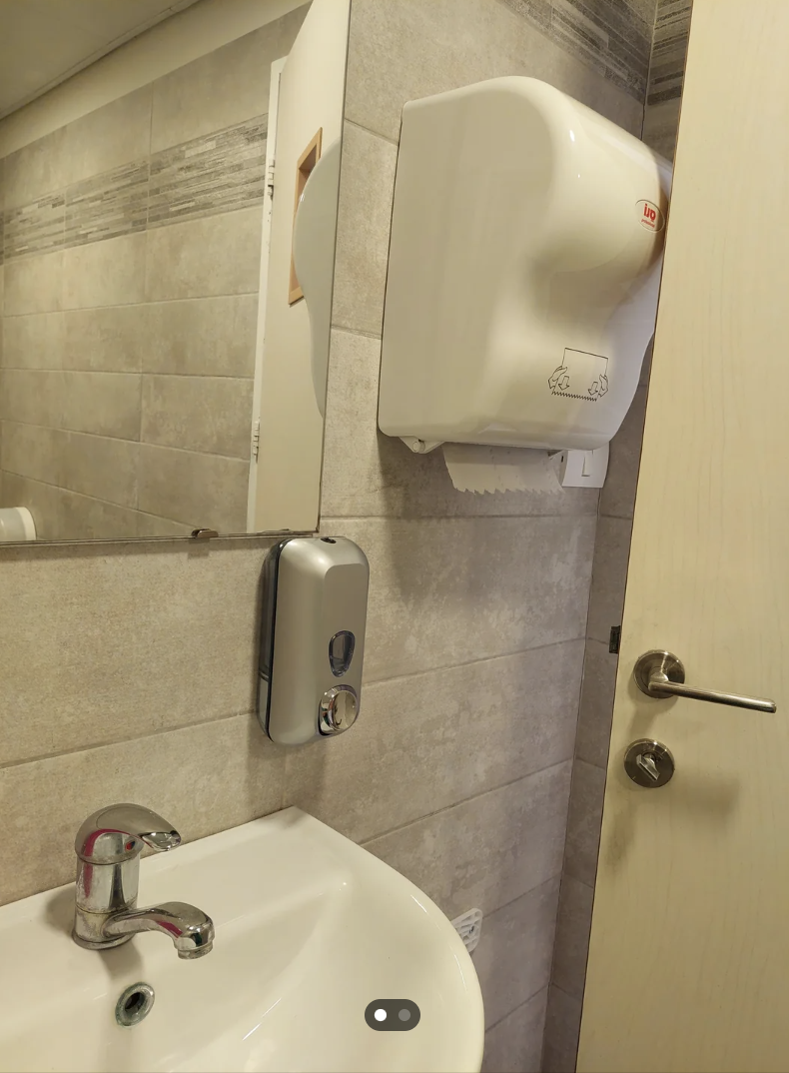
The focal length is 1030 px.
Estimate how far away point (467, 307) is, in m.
0.942
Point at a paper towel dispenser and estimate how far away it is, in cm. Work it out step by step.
Location: (516, 271)
Opposite edges: (500, 445), (536, 81)
Apparent size = sqrt((536 - 500)^2 + (445 - 81)^2) = 366 px
True size ≈ 33.8 cm
Distance = focal length * true size / apparent size = 1030 * 33.8 / 366 = 95.1 cm
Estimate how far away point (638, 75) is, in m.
1.292
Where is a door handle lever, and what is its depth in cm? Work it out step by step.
Location: (672, 683)
Opposite edges: (634, 666), (775, 710)
Apparent size = sqrt((775 - 634)^2 + (710 - 666)^2) = 148 px
True size ≈ 14.6 cm
Distance = focal length * true size / apparent size = 1030 * 14.6 / 148 = 101.6 cm
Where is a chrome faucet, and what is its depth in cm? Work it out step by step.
Location: (120, 883)
Opposite edges: (92, 814), (179, 956)
Apparent size = sqrt((179 - 92)^2 + (956 - 814)^2) = 167 px
True size ≈ 12.6 cm
Distance = focal length * true size / apparent size = 1030 * 12.6 / 167 = 77.7 cm
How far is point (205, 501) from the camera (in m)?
0.879
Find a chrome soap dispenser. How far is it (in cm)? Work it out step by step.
Location: (311, 637)
Opposite edges: (303, 742), (322, 536)
Apparent size = sqrt((322 - 303)^2 + (742 - 536)^2) = 207 px
True size ≈ 18.6 cm
Distance = focal length * true size / apparent size = 1030 * 18.6 / 207 = 92.6 cm
